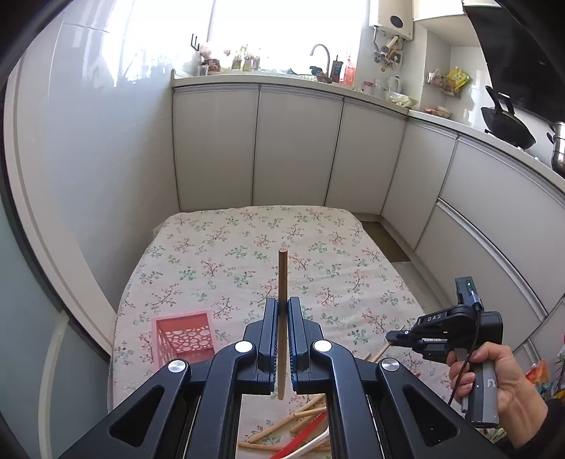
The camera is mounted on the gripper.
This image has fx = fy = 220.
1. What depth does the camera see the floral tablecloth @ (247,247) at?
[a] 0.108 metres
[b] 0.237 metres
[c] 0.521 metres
[c]
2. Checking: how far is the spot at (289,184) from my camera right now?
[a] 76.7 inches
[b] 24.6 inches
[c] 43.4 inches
[c]
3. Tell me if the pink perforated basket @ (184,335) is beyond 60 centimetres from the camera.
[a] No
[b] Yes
[a]
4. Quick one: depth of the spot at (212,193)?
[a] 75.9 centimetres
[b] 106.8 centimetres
[b]
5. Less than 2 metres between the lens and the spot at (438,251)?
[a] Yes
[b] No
[a]
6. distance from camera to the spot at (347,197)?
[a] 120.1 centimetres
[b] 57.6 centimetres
[a]
